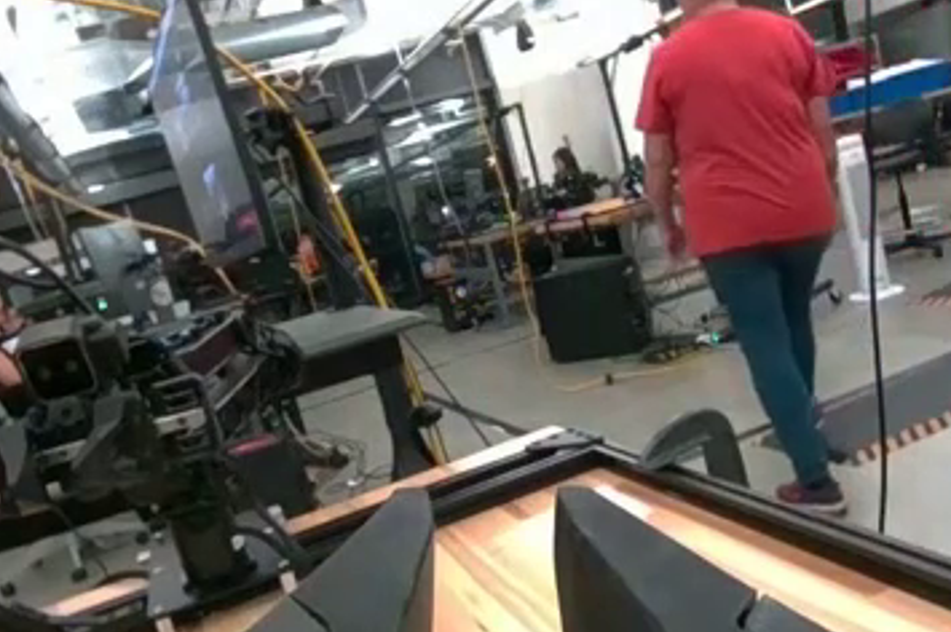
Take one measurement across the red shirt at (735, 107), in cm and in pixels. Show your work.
Actual size ≈ 62.0 cm
Edges: (733, 9), (738, 247)
Apparent size = √((738 - 733)² + (247 - 9)²) = 238 px
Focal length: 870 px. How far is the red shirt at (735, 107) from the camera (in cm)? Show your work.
Depth = focal length · actual size / apparent size = 870 · 62.0 / 238 = 226.6 cm
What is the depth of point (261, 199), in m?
1.162
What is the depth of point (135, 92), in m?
4.979
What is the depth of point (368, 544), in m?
0.086
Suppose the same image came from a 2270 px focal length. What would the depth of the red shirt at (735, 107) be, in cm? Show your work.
Depth = focal length · actual size / apparent size = 2270 · 62.0 / 238 = 591.3 cm
